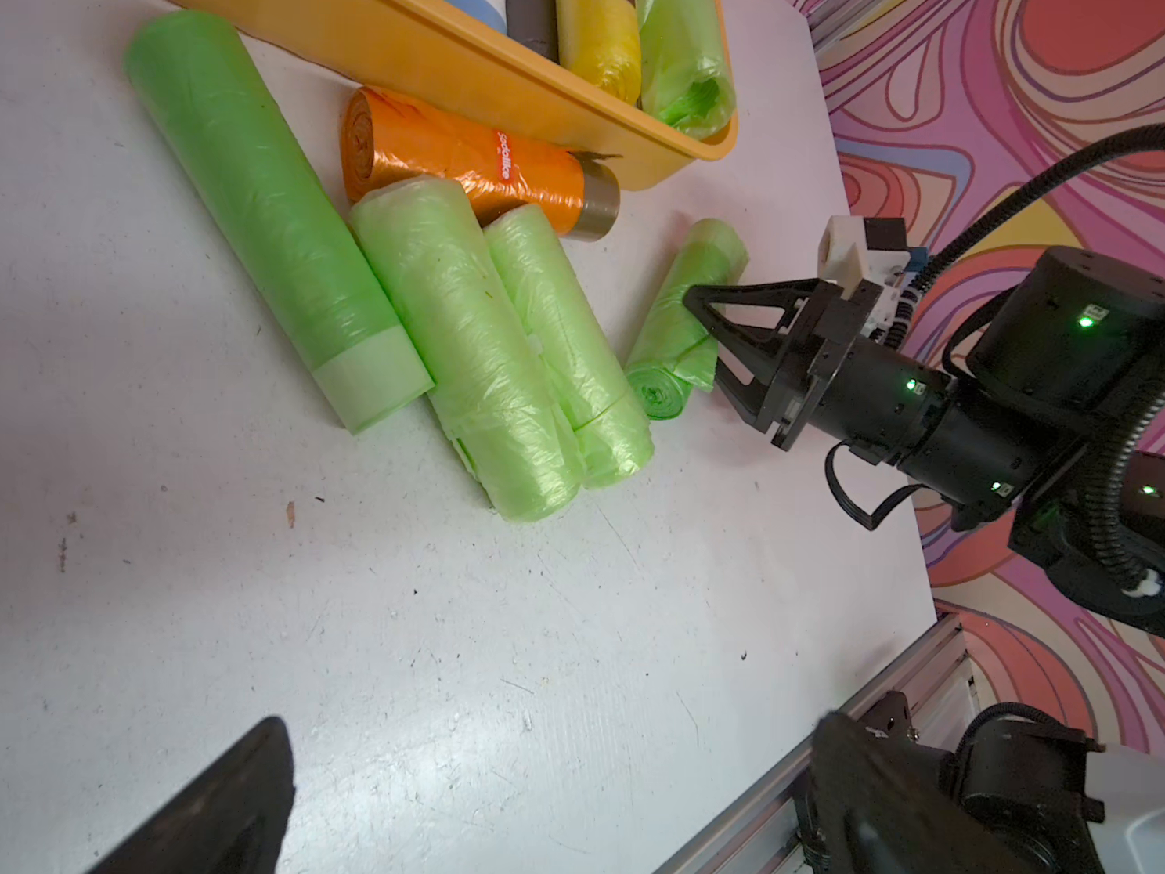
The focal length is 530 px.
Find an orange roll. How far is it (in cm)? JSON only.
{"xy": [400, 137], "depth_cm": 22.3}
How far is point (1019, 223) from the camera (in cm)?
56.0
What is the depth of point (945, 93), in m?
0.605
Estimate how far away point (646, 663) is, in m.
0.314
